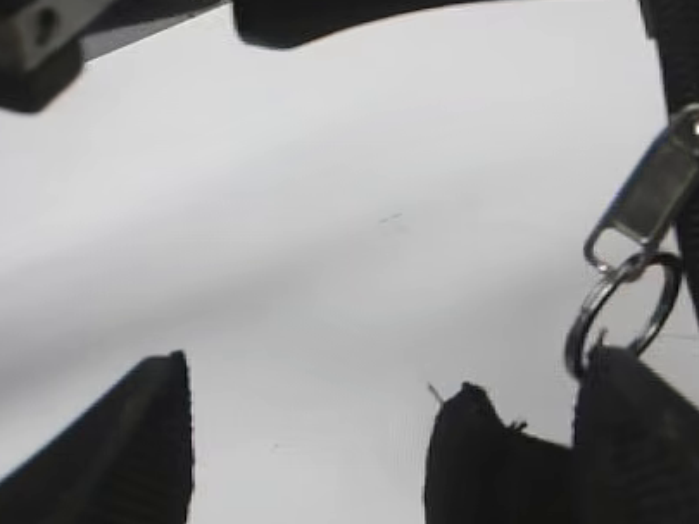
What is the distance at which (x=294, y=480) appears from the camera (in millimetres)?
375

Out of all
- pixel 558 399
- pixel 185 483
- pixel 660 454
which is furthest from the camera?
pixel 558 399

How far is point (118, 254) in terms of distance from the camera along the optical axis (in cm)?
52.0

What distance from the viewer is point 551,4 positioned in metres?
0.535

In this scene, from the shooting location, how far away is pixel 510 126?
47.4 cm

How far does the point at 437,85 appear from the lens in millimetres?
523

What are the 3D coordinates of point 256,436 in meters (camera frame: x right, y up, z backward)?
(-0.043, -0.081, -0.396)

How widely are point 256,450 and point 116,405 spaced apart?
298mm

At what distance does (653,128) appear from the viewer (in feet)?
1.423

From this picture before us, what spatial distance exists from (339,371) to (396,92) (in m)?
0.208

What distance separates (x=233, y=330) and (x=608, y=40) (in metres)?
0.274

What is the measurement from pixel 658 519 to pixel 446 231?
35.3 centimetres

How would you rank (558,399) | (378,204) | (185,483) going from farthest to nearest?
(378,204)
(558,399)
(185,483)

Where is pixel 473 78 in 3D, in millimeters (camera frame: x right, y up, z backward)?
(76, 113, -515)

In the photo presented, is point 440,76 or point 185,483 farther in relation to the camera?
point 440,76

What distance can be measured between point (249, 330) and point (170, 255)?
0.090 metres

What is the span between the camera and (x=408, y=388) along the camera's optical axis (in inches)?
15.14

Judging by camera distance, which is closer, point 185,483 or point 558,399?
point 185,483

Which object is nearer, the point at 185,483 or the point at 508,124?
the point at 185,483

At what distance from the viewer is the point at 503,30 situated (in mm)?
534

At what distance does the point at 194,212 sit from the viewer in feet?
1.712

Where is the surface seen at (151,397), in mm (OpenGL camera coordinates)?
(-24, -16, -104)

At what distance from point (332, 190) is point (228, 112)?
0.130 metres
